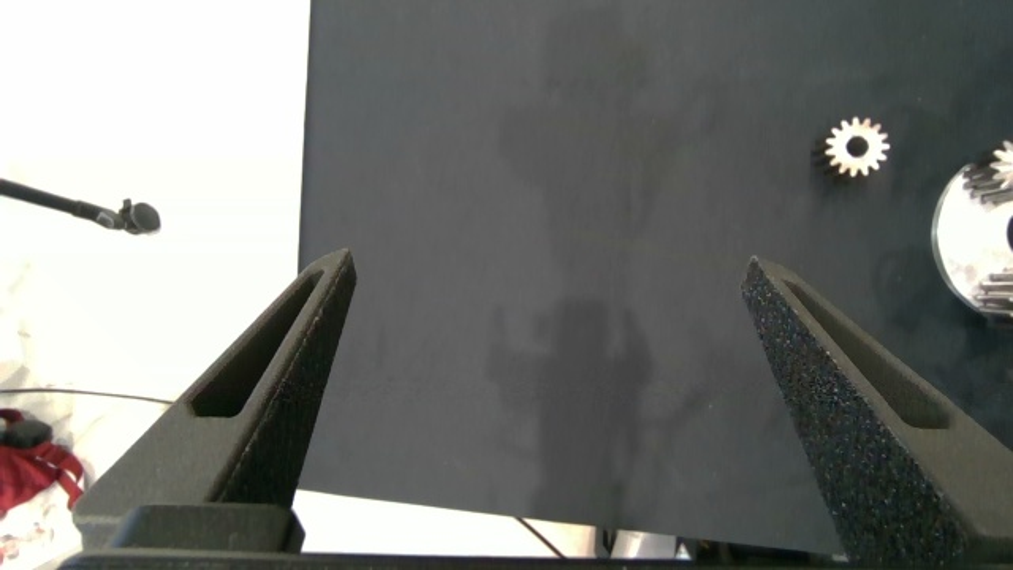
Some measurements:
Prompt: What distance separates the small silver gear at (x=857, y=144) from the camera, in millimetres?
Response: 372

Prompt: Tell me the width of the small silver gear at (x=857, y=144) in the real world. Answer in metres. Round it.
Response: 0.04

